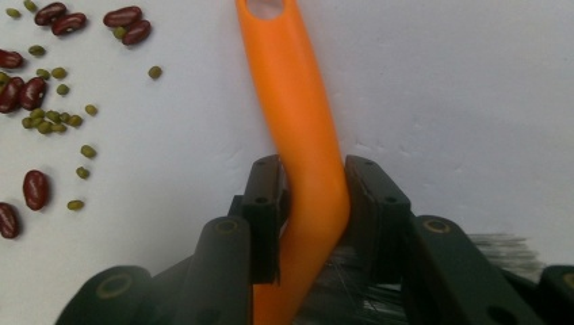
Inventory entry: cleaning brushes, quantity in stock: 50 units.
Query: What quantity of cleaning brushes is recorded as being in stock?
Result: 50 units
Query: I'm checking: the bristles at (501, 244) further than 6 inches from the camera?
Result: No
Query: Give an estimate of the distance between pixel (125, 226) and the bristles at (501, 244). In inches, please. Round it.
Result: About 5 inches, straight-line.
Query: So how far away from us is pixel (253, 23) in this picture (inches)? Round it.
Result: Around 4 inches.
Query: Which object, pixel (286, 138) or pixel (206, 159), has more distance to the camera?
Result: Pixel (206, 159), I'd say.
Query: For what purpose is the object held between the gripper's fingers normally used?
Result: It appears to be a brush, which is normally used for sweeping up loose material.
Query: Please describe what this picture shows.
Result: A dark robotic gripper holds what appears to be a brush by its orange handle above a pale surface, with dark red beans and small green beans scattered on the left.
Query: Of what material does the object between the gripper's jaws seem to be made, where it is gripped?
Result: Smooth plastic
